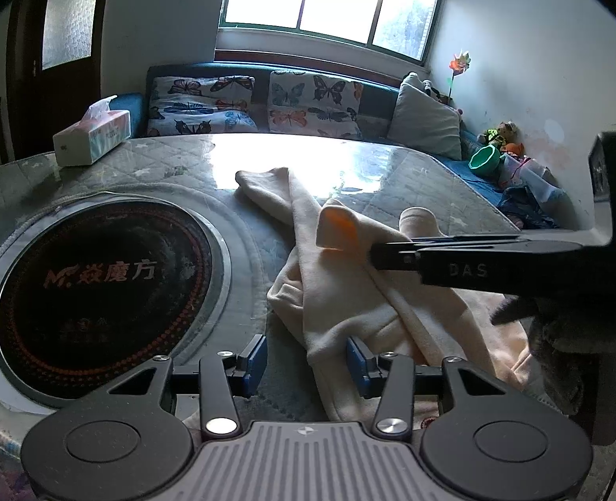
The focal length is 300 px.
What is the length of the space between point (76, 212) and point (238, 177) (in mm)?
201

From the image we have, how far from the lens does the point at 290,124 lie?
5.366ft

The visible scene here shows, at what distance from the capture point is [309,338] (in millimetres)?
159

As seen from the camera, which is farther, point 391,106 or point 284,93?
point 391,106

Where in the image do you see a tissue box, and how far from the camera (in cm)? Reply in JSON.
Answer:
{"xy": [92, 137], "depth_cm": 32.5}

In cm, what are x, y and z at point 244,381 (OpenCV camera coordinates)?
(-2.2, 4.6, 9.5)

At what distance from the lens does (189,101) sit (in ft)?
4.558

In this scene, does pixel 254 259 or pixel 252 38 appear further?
pixel 252 38

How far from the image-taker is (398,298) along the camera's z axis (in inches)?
7.02

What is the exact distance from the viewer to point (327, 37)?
2.158 meters

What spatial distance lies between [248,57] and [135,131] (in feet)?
3.577

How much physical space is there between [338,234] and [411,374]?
0.392 ft

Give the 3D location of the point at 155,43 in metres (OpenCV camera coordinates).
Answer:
(-0.939, -1.320, 1.309)

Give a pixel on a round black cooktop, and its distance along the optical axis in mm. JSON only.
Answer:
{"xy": [100, 285], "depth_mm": 196}

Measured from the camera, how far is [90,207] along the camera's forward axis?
270mm

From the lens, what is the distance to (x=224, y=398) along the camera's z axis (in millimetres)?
70

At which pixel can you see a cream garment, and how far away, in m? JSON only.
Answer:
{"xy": [344, 301], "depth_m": 0.174}

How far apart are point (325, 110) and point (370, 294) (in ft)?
5.764

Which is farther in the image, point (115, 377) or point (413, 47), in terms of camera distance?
point (413, 47)

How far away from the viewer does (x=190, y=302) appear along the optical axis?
7.99 inches

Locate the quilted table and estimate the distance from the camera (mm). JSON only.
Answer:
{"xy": [171, 162], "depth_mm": 371}
